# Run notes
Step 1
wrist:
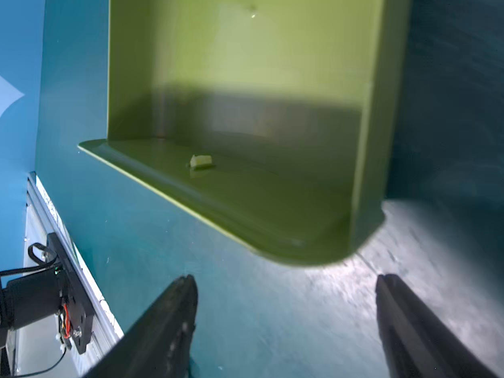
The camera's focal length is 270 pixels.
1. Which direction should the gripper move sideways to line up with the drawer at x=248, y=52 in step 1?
left
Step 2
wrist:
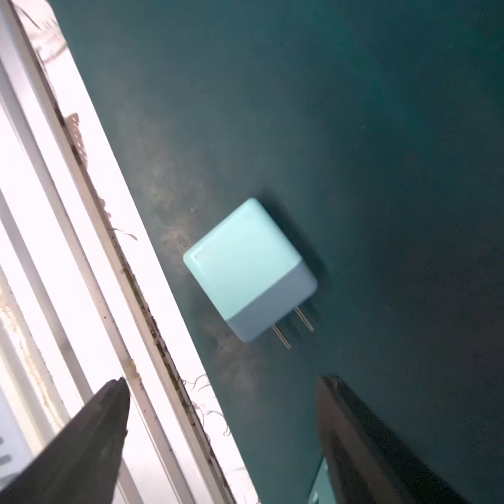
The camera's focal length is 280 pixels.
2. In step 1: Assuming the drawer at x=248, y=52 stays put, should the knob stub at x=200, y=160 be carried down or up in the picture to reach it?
up
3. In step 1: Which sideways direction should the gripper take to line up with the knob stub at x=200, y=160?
left
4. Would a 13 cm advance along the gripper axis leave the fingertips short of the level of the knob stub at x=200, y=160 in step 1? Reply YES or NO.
NO.
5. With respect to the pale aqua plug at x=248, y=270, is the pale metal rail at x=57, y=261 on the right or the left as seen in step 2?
left
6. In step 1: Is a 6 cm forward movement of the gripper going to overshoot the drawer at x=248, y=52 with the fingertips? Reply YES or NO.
NO.
